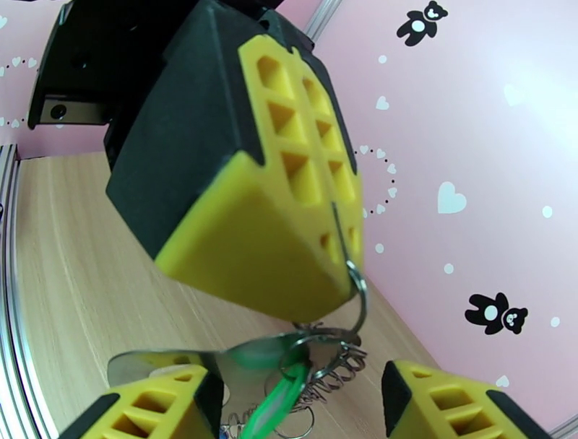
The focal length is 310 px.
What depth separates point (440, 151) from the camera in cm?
57.8

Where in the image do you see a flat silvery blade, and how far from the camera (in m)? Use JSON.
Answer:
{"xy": [180, 357], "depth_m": 0.080}

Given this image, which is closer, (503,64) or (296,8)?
(503,64)

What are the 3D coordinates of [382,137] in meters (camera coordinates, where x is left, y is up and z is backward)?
(-0.191, 0.208, -0.667)

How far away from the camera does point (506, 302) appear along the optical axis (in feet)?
1.65

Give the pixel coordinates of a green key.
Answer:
(279, 405)

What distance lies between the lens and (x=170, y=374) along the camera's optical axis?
0.251 feet

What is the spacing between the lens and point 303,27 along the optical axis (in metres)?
0.74

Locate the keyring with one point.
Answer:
(359, 289)

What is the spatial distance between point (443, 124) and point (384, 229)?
27.9cm

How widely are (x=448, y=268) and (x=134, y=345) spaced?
599mm

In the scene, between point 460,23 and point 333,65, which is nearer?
point 460,23

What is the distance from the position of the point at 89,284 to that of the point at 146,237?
1.346ft

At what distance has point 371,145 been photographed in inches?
27.15

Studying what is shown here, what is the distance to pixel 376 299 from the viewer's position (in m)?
0.67

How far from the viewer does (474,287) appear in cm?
55.1

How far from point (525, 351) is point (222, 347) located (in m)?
0.61

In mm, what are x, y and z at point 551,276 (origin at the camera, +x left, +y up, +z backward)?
(-502, -98, -431)

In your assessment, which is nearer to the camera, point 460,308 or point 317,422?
point 317,422

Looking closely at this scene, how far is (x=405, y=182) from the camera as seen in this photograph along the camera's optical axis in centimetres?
64.1
